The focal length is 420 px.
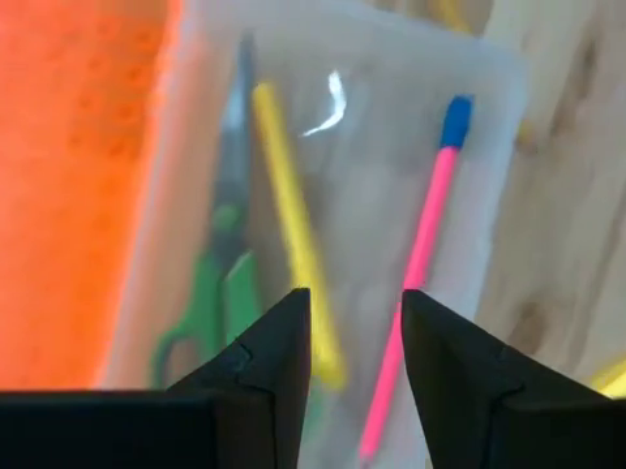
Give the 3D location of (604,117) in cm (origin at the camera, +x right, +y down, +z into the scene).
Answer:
(14.1, -5.6, 19.8)

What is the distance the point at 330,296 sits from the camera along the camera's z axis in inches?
7.79

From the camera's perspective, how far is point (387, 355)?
19.7cm

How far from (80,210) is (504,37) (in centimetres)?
21.1

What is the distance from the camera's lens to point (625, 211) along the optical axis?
0.201 metres

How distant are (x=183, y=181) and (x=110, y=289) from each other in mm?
64

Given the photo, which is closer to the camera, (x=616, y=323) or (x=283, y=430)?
(x=283, y=430)

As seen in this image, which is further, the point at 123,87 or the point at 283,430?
the point at 123,87

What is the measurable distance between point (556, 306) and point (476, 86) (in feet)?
0.373

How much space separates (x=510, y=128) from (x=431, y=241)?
6.0 centimetres

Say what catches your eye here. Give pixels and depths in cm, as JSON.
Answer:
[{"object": "yellow pen", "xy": [288, 228], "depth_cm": 18.5}, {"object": "pink pen", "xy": [416, 266], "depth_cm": 19.2}]

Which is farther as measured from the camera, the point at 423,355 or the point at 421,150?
the point at 421,150

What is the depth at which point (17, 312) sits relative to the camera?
19.4 centimetres

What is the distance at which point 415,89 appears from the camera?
0.624 ft

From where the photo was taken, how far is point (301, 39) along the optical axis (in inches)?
7.13

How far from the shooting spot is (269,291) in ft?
0.631

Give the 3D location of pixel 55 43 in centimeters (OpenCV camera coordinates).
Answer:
(-11.3, -8.4, 18.7)

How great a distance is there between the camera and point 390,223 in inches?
7.75
